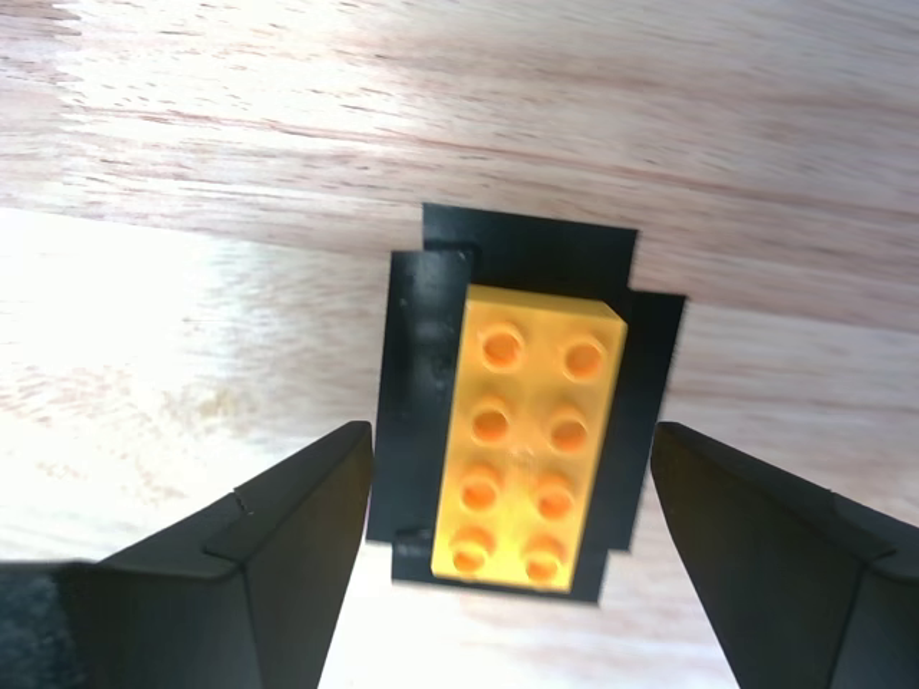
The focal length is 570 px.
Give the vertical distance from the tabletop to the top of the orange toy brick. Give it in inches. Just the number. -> 1.0
